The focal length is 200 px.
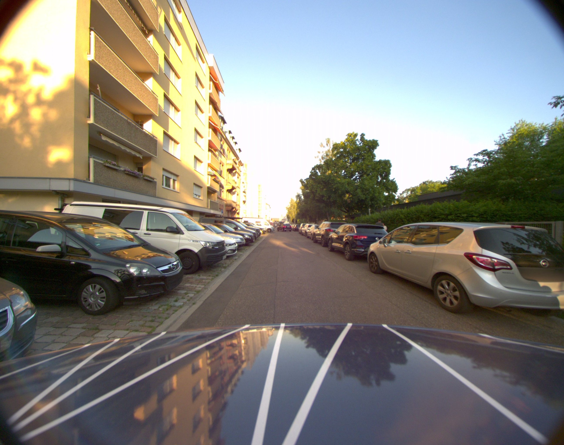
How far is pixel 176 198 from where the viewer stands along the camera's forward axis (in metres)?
16.2

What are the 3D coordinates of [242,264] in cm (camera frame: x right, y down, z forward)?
(-171, 167, 828)

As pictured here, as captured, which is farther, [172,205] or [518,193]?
[172,205]

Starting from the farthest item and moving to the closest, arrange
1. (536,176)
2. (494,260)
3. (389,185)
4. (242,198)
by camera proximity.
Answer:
1. (242,198)
2. (389,185)
3. (536,176)
4. (494,260)

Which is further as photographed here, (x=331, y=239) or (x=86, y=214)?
(x=331, y=239)

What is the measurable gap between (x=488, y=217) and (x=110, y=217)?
600 inches

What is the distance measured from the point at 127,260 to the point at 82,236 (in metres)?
1.81

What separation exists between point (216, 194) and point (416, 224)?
74.1 feet

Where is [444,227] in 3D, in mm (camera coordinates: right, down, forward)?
(7761, 125, 9508)

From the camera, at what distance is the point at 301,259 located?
8974 millimetres

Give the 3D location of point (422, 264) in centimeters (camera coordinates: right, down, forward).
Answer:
(283, 81, 403)

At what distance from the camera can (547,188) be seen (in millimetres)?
9626

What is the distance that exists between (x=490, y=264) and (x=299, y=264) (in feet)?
18.2

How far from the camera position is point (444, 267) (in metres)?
3.49

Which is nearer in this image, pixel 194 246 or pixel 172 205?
pixel 194 246

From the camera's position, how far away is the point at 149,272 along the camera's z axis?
3.71 m

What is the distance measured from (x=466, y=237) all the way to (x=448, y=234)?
1.30 feet

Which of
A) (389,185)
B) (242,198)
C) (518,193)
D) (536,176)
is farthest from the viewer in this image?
(242,198)

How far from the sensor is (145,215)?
5930 millimetres

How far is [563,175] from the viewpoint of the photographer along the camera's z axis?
28.8ft

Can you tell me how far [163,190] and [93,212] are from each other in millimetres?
9422

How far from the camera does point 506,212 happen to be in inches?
348

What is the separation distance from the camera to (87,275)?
3.17 meters
